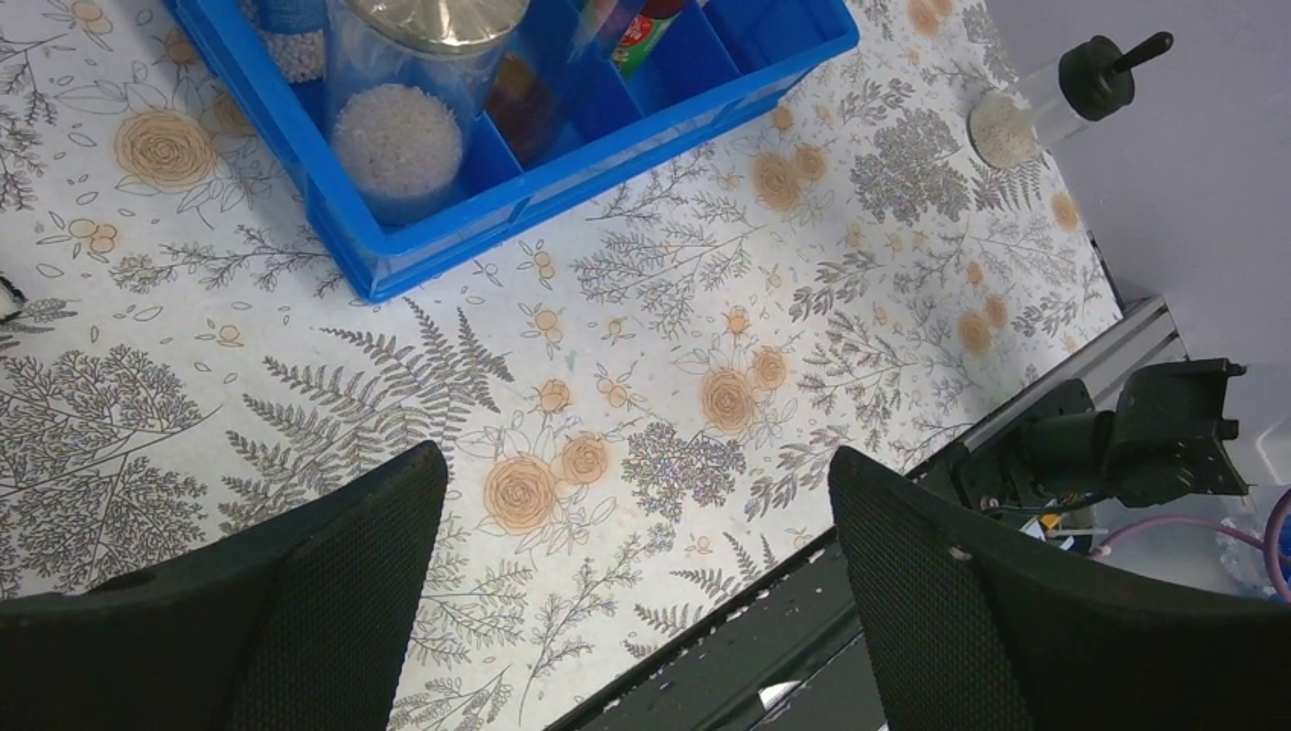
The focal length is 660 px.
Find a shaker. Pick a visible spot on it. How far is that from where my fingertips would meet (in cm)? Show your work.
Where the fingertips would meet: at (639, 455), depth ~ 14.9 cm
Shaker: at (1028, 114), depth ~ 55.2 cm
Forward = object depth - fingertip depth = 55.2 - 14.9 = 40.3 cm
Right of the fingertips ~ 32.6 cm
Down from the fingertips ~ -23.8 cm
Straight-line distance = sqrt(forward**2 + right**2 + down**2) = sqrt(40.3**2 + 32.6**2 + (-23.8)**2) = 57.0 cm
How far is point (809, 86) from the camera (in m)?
0.52
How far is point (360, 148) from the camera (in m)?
0.28
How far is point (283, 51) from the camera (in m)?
0.31
